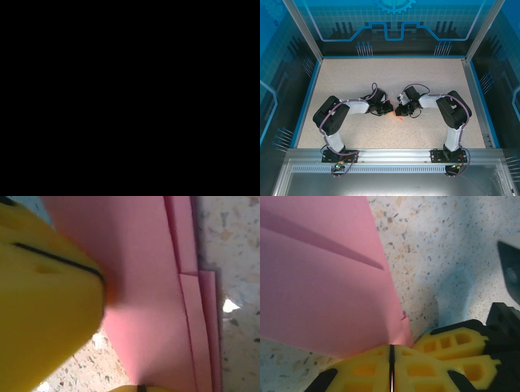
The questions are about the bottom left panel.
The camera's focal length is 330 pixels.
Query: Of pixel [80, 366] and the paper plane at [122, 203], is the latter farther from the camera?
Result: no
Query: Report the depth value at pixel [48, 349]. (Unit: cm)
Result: 6.8
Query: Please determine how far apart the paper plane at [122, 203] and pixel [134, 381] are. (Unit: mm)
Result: 50
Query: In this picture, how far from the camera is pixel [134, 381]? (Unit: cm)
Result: 9.6
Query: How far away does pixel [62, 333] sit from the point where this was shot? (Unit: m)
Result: 0.069
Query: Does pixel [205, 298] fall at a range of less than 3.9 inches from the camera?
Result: yes
